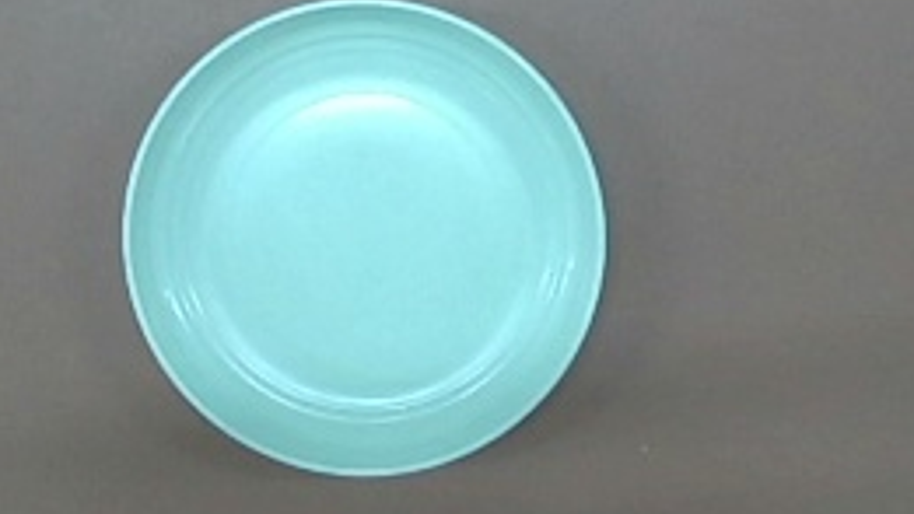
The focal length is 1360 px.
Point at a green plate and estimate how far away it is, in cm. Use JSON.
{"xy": [365, 239], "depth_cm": 57.4}
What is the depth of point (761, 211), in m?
0.582
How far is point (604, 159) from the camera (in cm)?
58.0
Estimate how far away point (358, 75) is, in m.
0.566
